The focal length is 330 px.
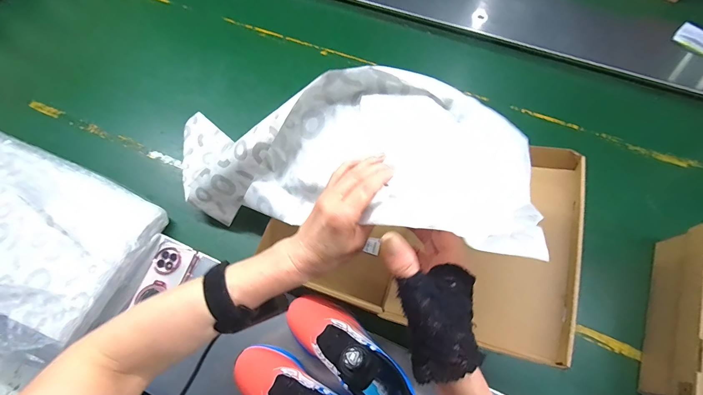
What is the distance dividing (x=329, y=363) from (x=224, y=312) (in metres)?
0.24

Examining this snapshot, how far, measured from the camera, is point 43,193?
25.47 inches

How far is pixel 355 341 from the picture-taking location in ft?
1.61

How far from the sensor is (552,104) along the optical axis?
97.5 cm

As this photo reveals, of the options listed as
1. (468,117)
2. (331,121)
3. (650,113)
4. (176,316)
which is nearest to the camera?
(176,316)

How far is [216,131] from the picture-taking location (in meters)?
0.77

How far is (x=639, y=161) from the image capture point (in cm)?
75.1

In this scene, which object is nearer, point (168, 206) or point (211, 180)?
point (211, 180)

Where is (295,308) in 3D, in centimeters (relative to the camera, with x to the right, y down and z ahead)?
(-9.3, 18.6, 54.4)

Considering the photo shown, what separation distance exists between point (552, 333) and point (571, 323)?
0.04m

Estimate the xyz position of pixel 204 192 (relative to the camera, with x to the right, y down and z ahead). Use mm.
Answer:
(-284, -9, 632)

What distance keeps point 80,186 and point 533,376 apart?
3.044 ft

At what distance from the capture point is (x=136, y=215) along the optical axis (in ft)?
2.08

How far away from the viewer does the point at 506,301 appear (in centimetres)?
46.8

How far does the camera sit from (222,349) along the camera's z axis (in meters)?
0.58

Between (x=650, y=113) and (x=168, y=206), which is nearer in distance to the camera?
(x=168, y=206)

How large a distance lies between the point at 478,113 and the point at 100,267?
67.8 cm

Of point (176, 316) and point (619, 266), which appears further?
point (619, 266)

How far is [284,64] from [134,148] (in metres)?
0.44

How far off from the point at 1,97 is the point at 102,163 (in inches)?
25.97

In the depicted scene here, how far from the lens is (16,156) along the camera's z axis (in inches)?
27.43

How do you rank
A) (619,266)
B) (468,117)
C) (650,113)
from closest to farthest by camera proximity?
(468,117)
(619,266)
(650,113)

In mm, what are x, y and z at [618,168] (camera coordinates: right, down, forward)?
(618, -67, 756)
